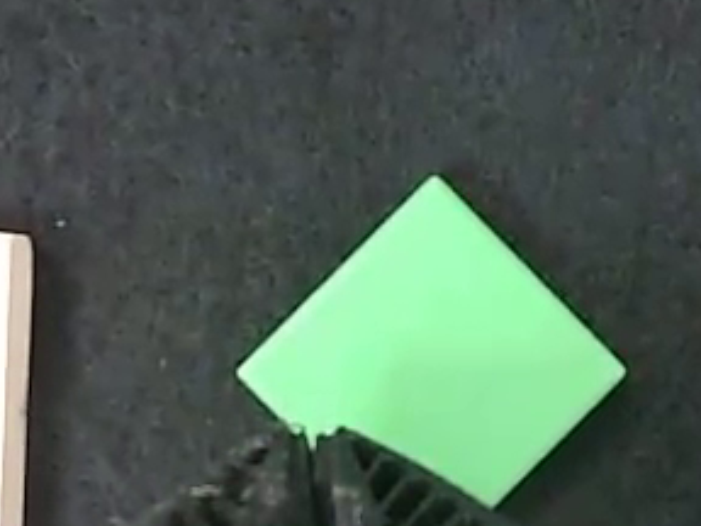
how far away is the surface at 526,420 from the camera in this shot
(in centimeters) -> 13.7
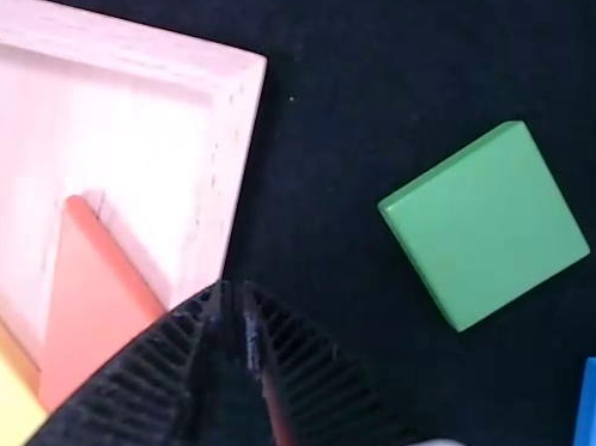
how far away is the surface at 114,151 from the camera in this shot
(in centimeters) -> 12.2
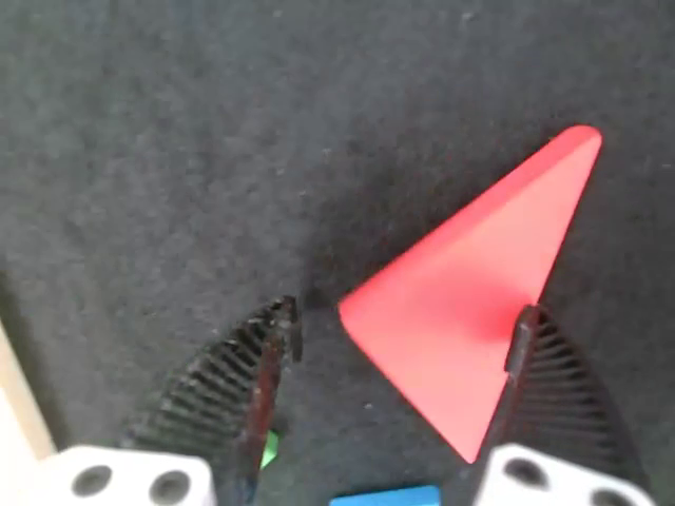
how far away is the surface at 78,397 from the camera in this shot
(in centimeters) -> 13.8
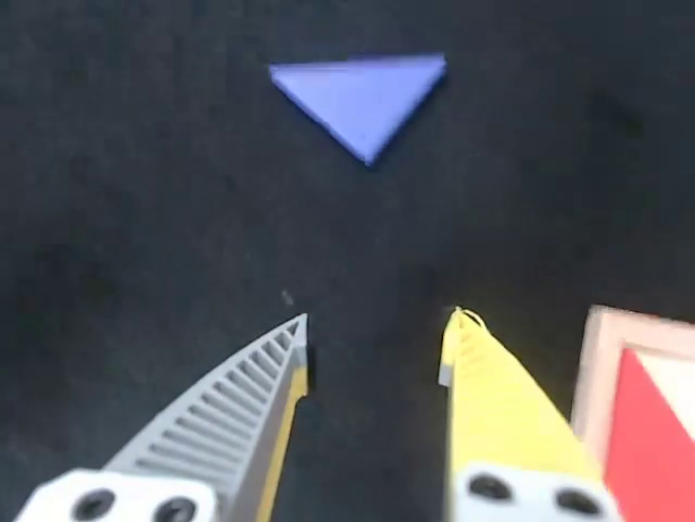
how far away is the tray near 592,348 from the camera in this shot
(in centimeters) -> 18.5
